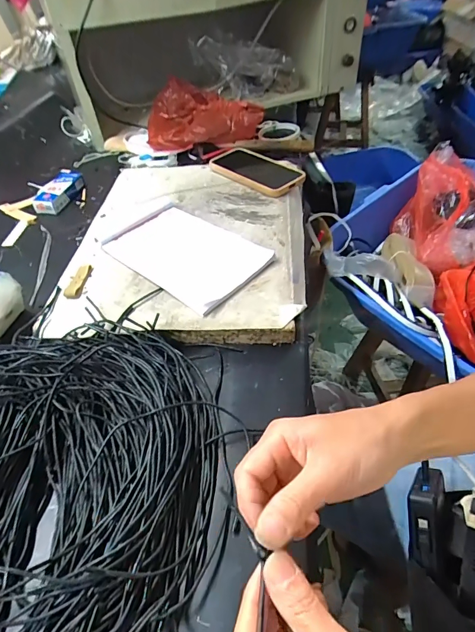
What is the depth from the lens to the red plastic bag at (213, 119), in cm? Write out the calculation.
Edges: (149, 116), (264, 116)
Real span across the line of sight ≈ 25.3 cm
Span in pixels = 264 − 149 = 115 px
Focal length ≈ 390 px
Depth = focal length × real span / span in pixels = 390 × 25.3 / 115 = 85.8 cm
